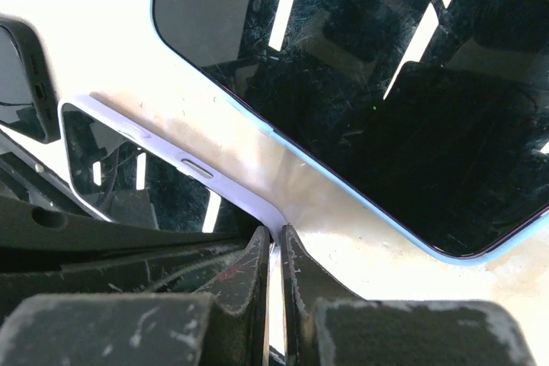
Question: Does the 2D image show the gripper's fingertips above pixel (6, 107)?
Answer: no

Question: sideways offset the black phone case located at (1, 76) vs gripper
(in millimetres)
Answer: 184 mm left

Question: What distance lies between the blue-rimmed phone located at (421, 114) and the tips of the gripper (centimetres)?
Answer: 8.1 cm

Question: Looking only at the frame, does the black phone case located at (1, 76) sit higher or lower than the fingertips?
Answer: higher

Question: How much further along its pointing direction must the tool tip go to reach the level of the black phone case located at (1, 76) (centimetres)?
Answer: 11.3 cm

